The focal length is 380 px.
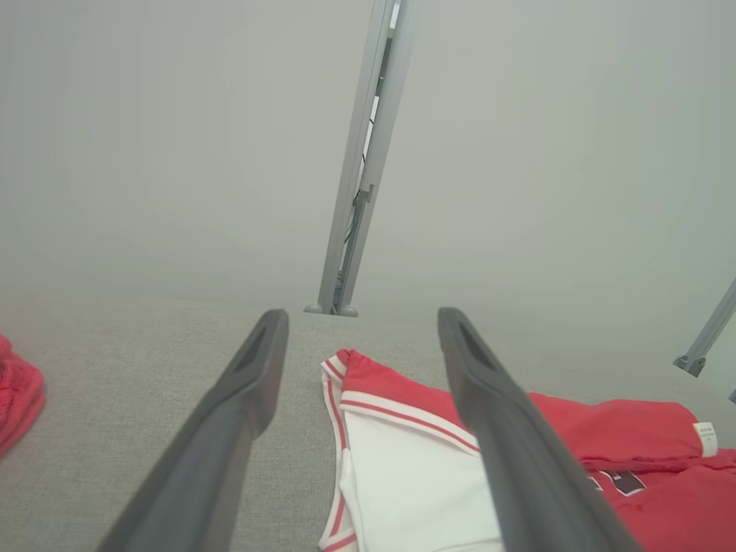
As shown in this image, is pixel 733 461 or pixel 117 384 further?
pixel 733 461

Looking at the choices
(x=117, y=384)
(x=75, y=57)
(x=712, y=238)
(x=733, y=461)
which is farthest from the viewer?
(x=712, y=238)

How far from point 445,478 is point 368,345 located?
0.193 meters

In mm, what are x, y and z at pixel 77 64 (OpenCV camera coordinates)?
(-435, -317, 558)

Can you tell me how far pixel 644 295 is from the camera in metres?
0.911

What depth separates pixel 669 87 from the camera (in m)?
0.721

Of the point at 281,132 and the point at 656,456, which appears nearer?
the point at 656,456

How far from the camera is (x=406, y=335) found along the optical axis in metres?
0.477

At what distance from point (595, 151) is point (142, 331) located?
0.836 meters

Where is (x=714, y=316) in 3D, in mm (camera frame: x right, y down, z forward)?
(923, 106, 966)

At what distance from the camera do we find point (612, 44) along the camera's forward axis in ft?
2.225

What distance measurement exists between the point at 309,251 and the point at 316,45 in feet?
1.139

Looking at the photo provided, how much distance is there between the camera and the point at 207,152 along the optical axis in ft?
2.094

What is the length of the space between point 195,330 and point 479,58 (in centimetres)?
63.3

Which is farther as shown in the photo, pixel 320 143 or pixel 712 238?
pixel 712 238

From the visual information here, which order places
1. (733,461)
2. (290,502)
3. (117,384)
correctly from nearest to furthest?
(290,502) → (117,384) → (733,461)

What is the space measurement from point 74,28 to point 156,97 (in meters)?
0.135

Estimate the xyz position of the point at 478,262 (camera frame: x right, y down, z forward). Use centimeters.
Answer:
(23.9, -2.9, 81.6)

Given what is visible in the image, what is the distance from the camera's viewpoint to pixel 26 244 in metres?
0.646

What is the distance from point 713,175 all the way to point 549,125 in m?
0.430

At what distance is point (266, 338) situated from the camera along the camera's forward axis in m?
0.089

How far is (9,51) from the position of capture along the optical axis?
1.753 ft

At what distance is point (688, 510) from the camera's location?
0.268 metres
